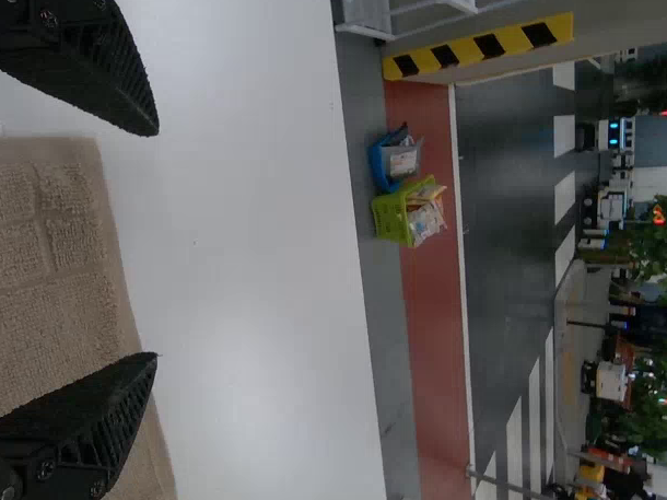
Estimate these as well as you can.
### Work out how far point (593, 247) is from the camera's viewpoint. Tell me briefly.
From the lens, point (593, 247) is about 789.6 centimetres away.

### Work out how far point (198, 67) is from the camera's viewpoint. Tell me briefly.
From the lens, point (198, 67) is about 28.0 centimetres away.

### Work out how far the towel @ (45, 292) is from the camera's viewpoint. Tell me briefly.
From the lens, the towel @ (45, 292) is about 21.2 centimetres away.

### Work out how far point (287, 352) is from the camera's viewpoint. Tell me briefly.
From the lens, point (287, 352) is about 36.3 centimetres away.

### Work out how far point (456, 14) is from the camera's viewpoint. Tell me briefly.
From the lens, point (456, 14) is about 174.7 centimetres away.

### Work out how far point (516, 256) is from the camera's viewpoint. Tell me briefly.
From the lens, point (516, 256) is about 427.9 centimetres away.

